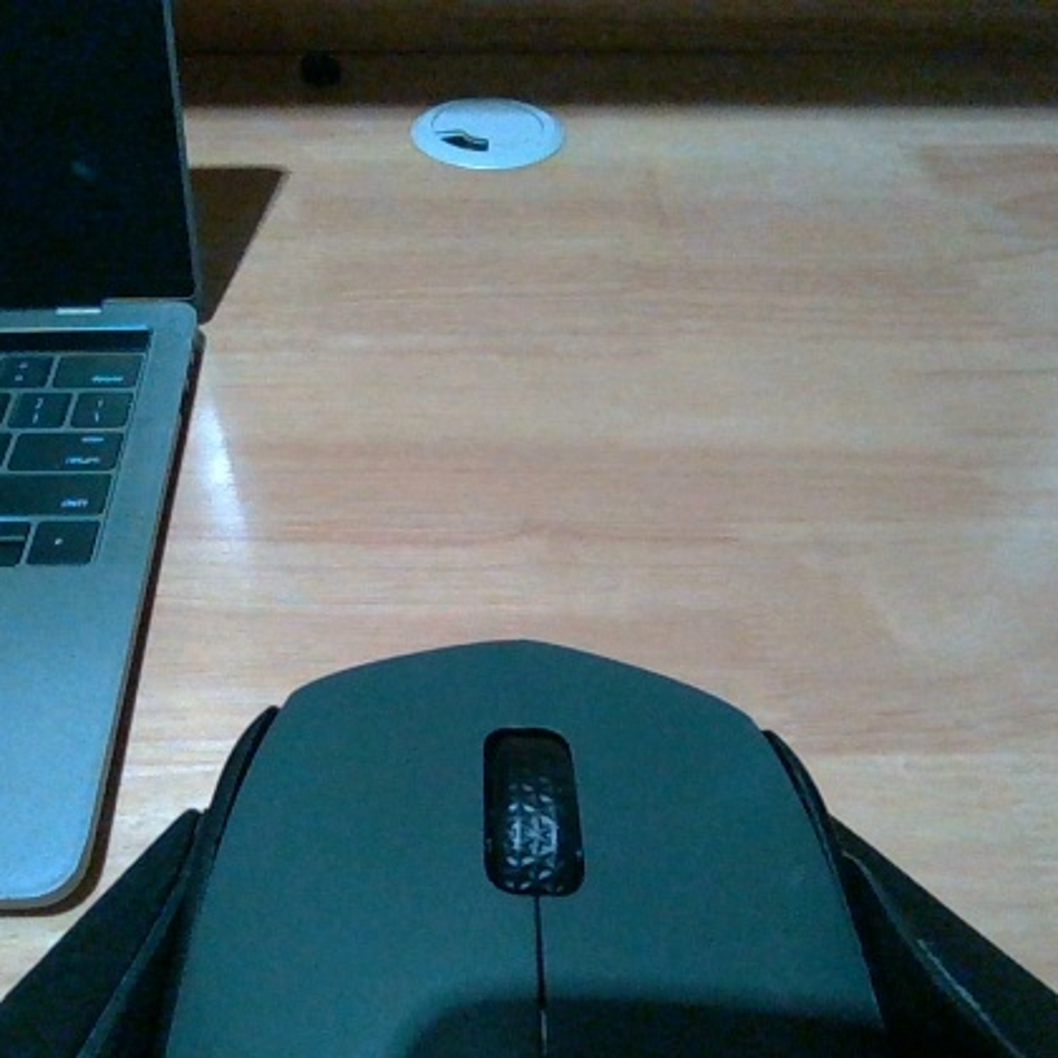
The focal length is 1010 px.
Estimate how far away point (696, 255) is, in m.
0.37
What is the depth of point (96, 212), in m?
0.32
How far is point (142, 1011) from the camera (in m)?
0.08
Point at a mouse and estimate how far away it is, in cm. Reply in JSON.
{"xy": [525, 950], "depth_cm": 7.6}
